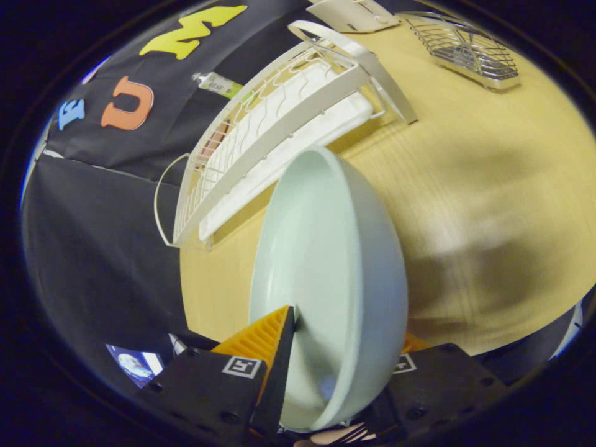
Work out how far point x=462, y=318 is from the camera's viewpoint.
83 millimeters
How far is point x=467, y=195 from point x=420, y=194?
38 millimeters
Straight-line distance, point x=162, y=160 to point x=457, y=330?
1238 millimeters
How far would I have to move to get from point x=180, y=310 to point x=176, y=260 in a straight line?
254 millimeters
